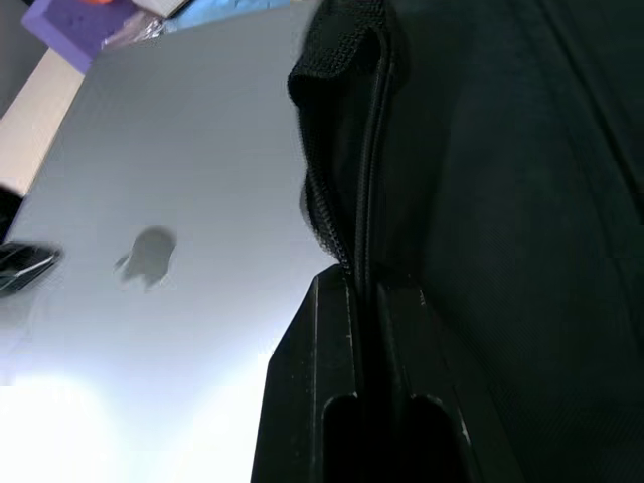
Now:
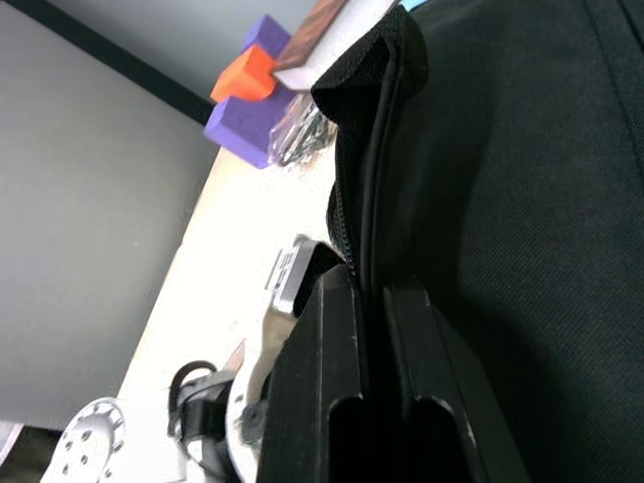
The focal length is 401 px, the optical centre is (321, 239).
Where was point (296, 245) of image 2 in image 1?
moved
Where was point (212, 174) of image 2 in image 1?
[37, 73]
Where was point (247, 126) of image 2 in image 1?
[78, 29]
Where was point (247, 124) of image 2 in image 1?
[78, 27]
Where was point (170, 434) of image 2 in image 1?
out of view
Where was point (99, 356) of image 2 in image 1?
out of view
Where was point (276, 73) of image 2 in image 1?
out of view
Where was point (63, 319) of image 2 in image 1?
out of view
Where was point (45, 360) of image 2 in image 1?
out of view
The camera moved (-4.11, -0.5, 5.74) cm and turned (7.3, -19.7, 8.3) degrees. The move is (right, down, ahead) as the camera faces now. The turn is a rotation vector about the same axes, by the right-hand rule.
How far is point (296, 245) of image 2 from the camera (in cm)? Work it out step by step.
In image 1: it moved, so can't triangulate
Depth by eye ≈ 19.4 cm
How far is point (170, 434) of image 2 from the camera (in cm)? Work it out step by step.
In image 1: out of view, so can't triangulate
Depth by eye ≈ 18.3 cm
